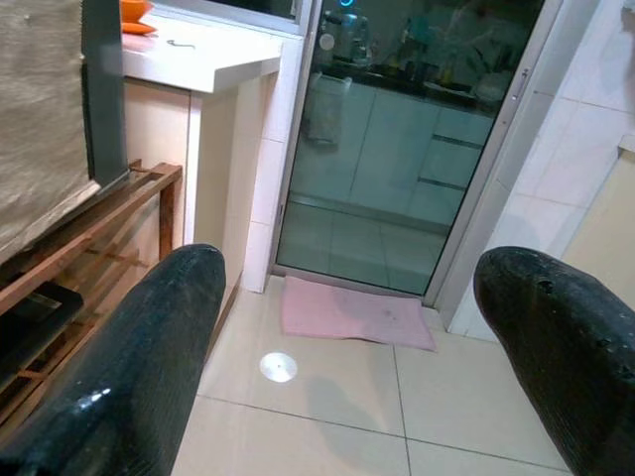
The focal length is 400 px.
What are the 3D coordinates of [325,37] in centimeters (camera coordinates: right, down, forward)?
(2.7, -57.7, 114.7)

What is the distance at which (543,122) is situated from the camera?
3.416 ft

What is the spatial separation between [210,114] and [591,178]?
101.6 cm

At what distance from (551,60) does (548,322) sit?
1.228 m

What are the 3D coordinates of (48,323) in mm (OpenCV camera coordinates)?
(-344, 112, 508)

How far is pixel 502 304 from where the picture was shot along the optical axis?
3.49 inches

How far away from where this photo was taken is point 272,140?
3.713 ft

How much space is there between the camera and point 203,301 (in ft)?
0.275

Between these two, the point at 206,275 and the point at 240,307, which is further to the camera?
the point at 240,307

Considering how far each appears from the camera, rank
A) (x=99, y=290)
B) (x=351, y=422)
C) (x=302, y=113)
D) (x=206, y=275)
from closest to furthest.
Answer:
(x=206, y=275) < (x=99, y=290) < (x=351, y=422) < (x=302, y=113)

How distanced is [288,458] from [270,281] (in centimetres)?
67.2

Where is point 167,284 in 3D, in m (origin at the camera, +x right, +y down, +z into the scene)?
(-0.028, 0.009, 0.075)

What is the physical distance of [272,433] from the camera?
3.082 ft

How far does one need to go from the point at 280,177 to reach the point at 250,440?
700 millimetres

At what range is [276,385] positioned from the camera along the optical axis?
1.049m

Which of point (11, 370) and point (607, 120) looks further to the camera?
point (607, 120)

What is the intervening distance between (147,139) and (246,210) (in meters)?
0.517

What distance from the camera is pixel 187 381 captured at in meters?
0.074

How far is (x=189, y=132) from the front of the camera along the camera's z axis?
0.640m

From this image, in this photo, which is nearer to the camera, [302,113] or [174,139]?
[174,139]

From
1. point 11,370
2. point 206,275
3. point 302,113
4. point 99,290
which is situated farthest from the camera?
point 302,113

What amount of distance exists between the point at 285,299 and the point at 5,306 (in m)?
1.059

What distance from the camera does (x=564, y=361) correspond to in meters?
0.070
